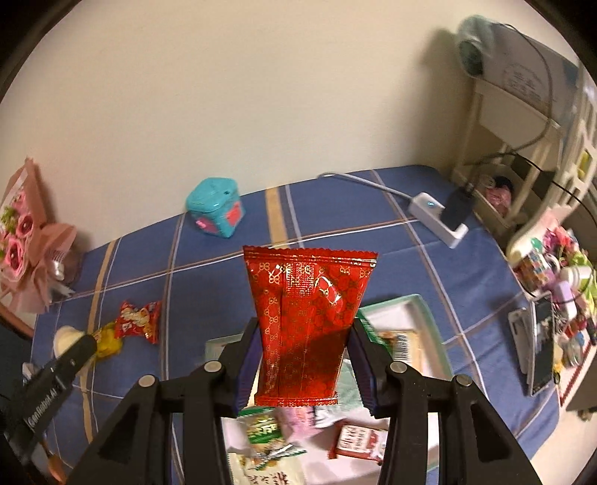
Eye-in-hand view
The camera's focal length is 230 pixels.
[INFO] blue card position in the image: Not in view
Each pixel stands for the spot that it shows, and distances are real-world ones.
[INFO] Distance (pixel [183, 131], pixel [434, 131]): 0.551 m
[INFO] the red snack bag at [308, 317] distance to camera: 0.102 m
[INFO] tray pixel: [419, 304]
